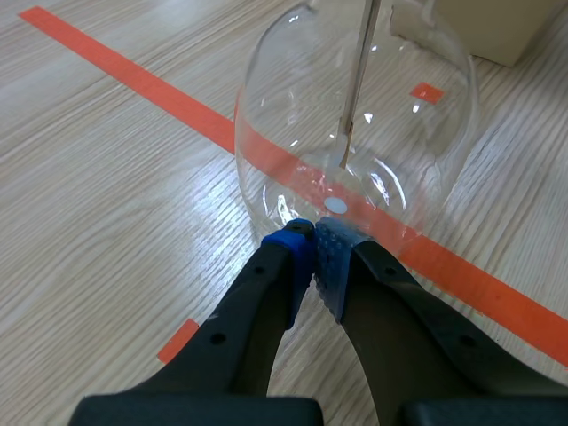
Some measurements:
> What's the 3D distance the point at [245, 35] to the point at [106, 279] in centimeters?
20.9 centimeters
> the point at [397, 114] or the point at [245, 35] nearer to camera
The point at [397, 114]
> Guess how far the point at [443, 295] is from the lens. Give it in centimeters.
15.5 centimeters
